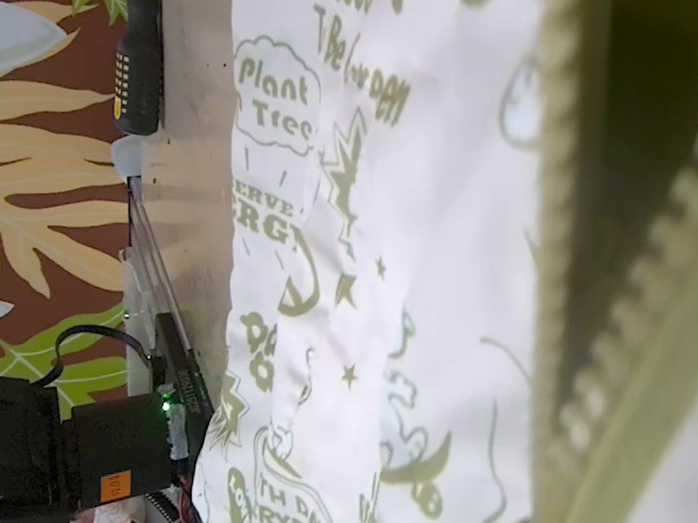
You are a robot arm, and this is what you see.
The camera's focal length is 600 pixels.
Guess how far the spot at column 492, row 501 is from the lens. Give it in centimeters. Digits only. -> 12.4
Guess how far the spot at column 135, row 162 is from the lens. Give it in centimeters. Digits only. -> 70.1
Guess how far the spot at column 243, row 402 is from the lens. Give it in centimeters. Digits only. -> 26.4
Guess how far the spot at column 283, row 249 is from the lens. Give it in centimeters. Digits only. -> 21.9
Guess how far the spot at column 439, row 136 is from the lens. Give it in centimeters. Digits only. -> 12.3
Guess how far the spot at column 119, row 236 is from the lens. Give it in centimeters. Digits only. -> 73.3
